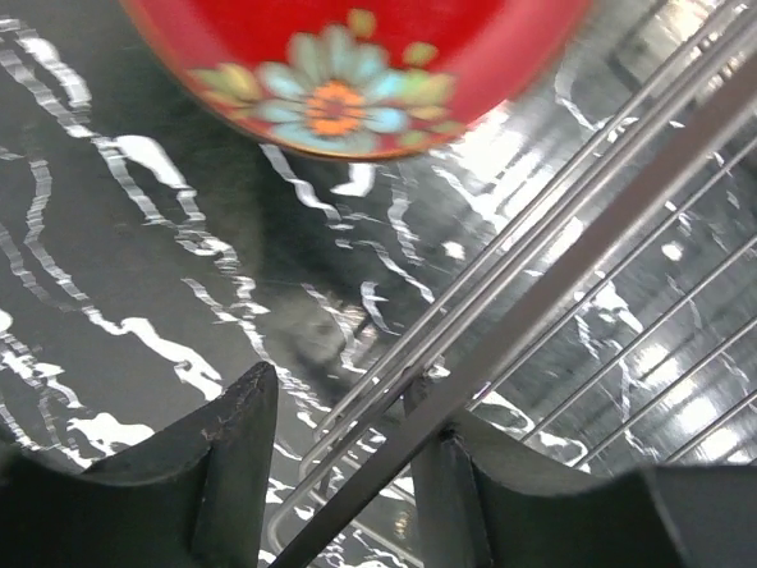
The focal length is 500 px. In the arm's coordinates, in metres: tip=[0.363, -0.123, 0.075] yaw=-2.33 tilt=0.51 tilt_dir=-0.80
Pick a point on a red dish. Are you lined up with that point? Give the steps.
Red dish: at (354, 79)
Going straight down, the gripper lands at: (343, 376)
Offset right in the picture ≈ 0.004 m
Offset up in the picture ≈ 0.085 m
Picture right, in the arm's axes = (cos(yaw), sin(yaw)) = (cos(-2.33), sin(-2.33)) = (-0.688, -0.725)
Picture up, in the arm's axes = (-sin(yaw), cos(yaw)) = (0.725, -0.688)
Move = offset right × picture right + offset up × picture up = 0.004 × (-0.688, -0.725) + 0.085 × (0.725, -0.688) = (0.059, -0.061) m
Target = tip + move = (0.363, -0.123) + (0.059, -0.061) = (0.422, -0.184) m
Length of the move = √(0.059² + (-0.061)²) = 0.085 m
Lined up (within 0.02 m)? 0.085 ≥ 0.02, so no
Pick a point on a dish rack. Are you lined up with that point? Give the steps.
Dish rack: at (619, 233)
Going straight down, the gripper lands at: (343, 376)
Offset right in the picture ≈ 0.044 m
Offset up in the picture ≈ 0.055 m
Picture right, in the arm's axes = (cos(yaw), sin(yaw)) = (cos(-2.33), sin(-2.33)) = (-0.688, -0.725)
Picture up, in the arm's axes = (-sin(yaw), cos(yaw)) = (0.725, -0.688)
Move = offset right × picture right + offset up × picture up = 0.044 × (-0.688, -0.725) + 0.055 × (0.725, -0.688) = (0.010, -0.070) m
Target = tip + move = (0.363, -0.123) + (0.010, -0.070) = (0.373, -0.193) m
Length of the move = √(0.010² + (-0.070)²) = 0.071 m
Lined up (within 0.02 m)? 0.071 ≥ 0.02, so no
